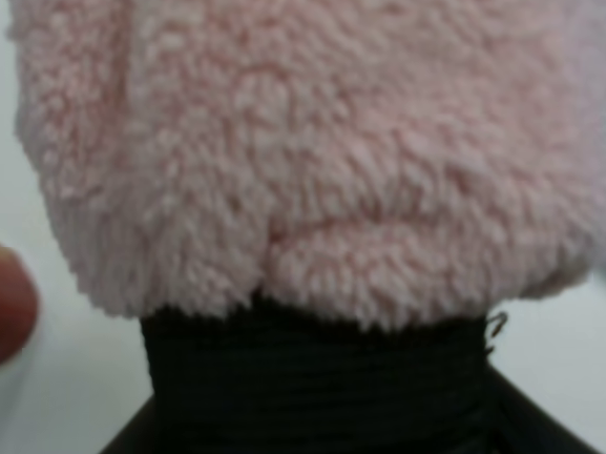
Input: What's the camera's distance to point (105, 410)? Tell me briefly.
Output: From where the picture was taken, point (105, 410) is about 11.1 inches away.
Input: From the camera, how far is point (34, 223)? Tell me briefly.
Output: In camera coordinates, point (34, 223) has a depth of 12.0 inches.
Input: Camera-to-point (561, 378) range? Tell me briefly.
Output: From where the picture was taken, point (561, 378) is about 10.5 inches away.
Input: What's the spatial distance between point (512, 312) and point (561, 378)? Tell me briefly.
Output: Point (512, 312) and point (561, 378) sit about 1.3 inches from each other.
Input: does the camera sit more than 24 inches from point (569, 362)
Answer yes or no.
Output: No.
